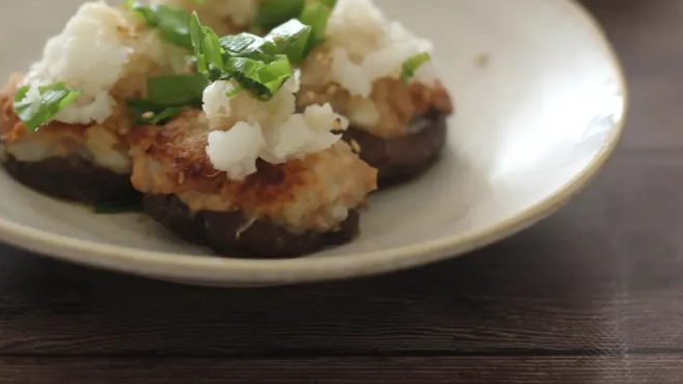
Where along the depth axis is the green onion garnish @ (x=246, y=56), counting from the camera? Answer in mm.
about 408 mm
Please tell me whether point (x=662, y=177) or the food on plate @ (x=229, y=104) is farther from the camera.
point (x=662, y=177)
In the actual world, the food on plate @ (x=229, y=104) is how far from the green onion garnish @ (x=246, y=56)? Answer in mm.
about 16 mm
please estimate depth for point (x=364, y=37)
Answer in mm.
about 431 mm
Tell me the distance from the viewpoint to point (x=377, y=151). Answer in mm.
about 424 mm
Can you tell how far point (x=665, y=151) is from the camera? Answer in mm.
about 479 mm
